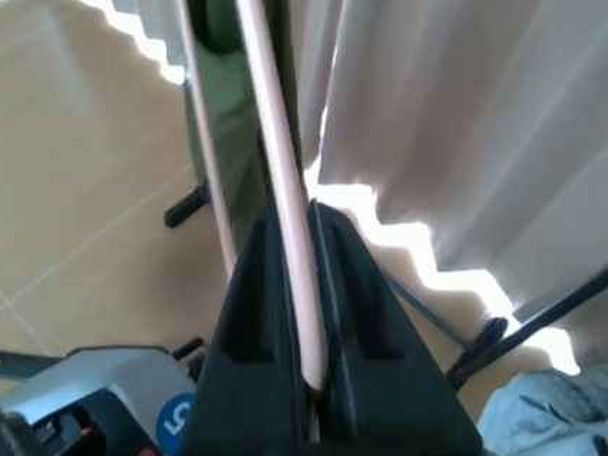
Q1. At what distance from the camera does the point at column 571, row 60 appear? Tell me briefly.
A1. It's roughly 0.683 m from the lens.

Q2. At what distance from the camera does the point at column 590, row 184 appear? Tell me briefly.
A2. It's roughly 0.785 m from the lens.

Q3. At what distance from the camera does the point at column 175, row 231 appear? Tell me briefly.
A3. It's roughly 1.131 m from the lens.

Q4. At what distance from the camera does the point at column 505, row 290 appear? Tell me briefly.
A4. It's roughly 1.099 m from the lens.

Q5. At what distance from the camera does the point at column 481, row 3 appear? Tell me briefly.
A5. It's roughly 0.685 m from the lens.

